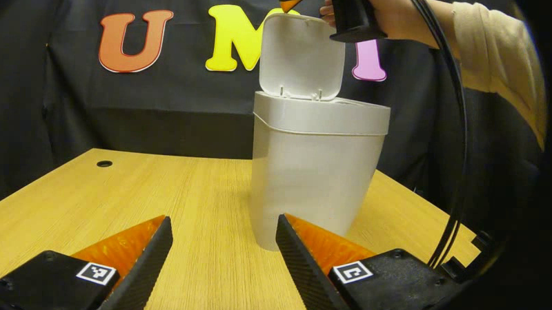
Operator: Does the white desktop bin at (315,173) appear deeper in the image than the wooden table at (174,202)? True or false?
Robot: False
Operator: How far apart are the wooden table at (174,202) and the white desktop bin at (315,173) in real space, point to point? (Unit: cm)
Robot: 30.8
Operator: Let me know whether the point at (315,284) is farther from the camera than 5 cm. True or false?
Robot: True
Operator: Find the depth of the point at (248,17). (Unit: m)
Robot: 0.635
